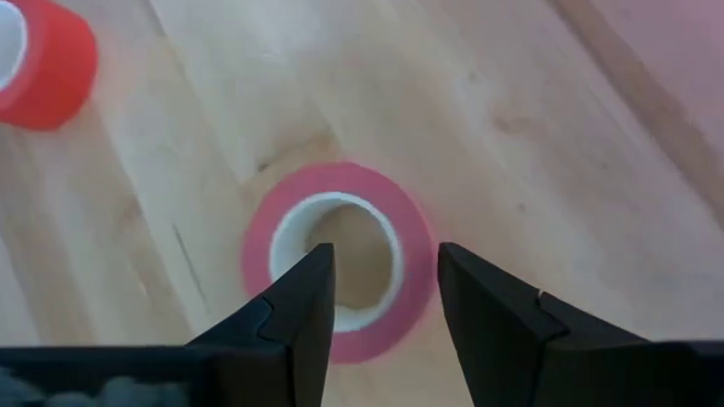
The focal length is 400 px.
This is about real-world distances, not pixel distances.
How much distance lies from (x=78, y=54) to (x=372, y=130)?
0.141m

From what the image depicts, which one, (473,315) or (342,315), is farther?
(342,315)

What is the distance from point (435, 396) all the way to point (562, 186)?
0.264 feet

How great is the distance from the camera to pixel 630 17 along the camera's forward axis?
12.5cm

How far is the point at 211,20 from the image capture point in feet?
0.549

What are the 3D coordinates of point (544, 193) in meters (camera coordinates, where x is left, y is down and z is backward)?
(-0.059, -0.003, -0.128)

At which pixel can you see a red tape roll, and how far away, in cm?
[405,307], 11.4 cm

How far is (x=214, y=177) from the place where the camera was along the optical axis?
0.161m

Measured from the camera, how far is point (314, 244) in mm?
145

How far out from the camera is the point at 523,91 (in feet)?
0.432

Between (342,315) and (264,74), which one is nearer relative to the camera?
(342,315)

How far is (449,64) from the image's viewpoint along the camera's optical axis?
13.9 centimetres

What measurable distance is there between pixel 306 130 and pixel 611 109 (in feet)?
0.341

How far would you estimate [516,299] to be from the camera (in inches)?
3.02

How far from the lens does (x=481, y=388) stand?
8.9 centimetres

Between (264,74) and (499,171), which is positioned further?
(264,74)

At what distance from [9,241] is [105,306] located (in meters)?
0.068

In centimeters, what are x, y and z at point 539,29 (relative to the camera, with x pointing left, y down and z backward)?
(-6.0, -5.8, -13.2)
